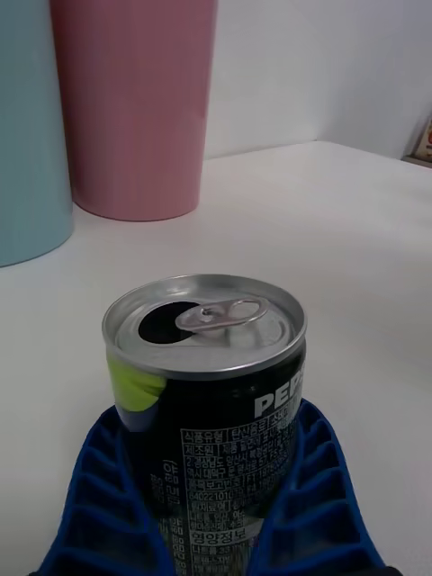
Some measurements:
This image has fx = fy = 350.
Question: How far is it from the point at (231, 192) over to the point at (31, 128) in millimeters? Leave out the unit.
Answer: 276

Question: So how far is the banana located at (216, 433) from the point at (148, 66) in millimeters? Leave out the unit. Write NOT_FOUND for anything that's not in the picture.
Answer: NOT_FOUND

Question: Where in the image can you see the tall round pink plastic bin? Write NOT_FOUND for anything that's not in the picture.
Answer: (134, 103)

